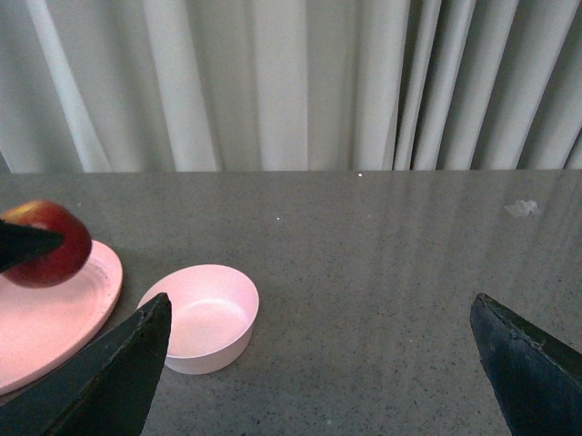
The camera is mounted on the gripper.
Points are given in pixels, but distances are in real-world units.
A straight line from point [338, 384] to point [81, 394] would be 309 mm long.
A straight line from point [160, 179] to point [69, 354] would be 416 mm long.
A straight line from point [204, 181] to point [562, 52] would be 663 mm long.
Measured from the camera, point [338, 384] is 337 mm away.
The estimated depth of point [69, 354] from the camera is 347 mm.
